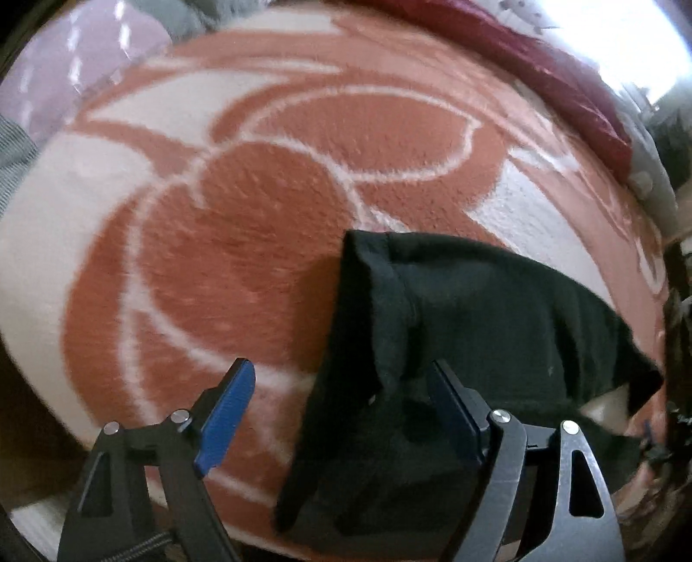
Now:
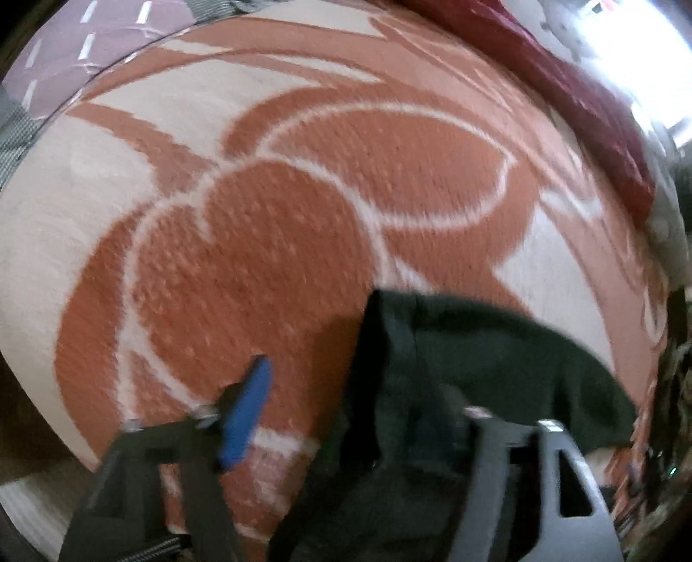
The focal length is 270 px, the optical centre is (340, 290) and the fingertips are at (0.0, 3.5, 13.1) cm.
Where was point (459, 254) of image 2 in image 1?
[431, 201]
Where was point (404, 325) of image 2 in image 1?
[381, 257]
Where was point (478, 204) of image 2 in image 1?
[446, 160]
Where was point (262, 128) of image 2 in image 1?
[243, 118]
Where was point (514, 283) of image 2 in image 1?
[490, 225]
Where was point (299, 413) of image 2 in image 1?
[292, 347]
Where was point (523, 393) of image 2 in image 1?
[521, 322]
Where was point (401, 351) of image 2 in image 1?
[382, 280]
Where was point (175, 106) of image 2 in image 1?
[165, 110]
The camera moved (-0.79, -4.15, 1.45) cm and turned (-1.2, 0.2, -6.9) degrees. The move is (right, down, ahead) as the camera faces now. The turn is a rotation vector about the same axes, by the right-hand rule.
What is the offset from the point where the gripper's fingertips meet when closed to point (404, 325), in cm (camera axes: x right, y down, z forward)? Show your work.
Same point in image 1: (381, 257)
Lens distortion: small
Without the rotation = (381, 257) rotated by (1.2, -0.2, 6.9) degrees = (384, 256)
Shift in y = 256 - 325 = -69 px
Pixels from centre = 256 - 290 = -34 px
Depth = (focal length * move down - pixels from centre * move ahead) / shift = (270 * (-4.15) - (-34) * 1.45) / (-69) = (-1120.5 - (-49.3)) / (-69) = -1071.2 / (-69) = 15.5 cm
Right of the camera = (x - centre x) * depth / focal length = (404 - 340) * 15.5 / 270 = 3.7 cm
Down from the camera = (y - centre y) * depth / focal length = (325 - 290) * 15.5 / 270 = 2.0 cm
From the fingertips = (right, down, depth) - fingertips = (3.7, 2.0, 15.5) - (0.0, 3.5, 13.1) = (3.7, -1.5, 2.4) cm
If I closed now, would that point be between the fingertips? no
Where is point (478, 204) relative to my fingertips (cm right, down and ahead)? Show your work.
Same point in image 1: (446, 160)
Lens distortion: too large to triangulate
Depth by eye ~ 21.4 cm
Right of the camera ~ 12.6 cm
Down from the camera ~ -7.9 cm
From the fingertips = (right, down, depth) - fingertips = (12.6, -7.9, 21.4) - (0.0, 3.5, 13.1) = (12.6, -11.4, 8.3) cm
If I closed now, would that point be between the fingertips? no
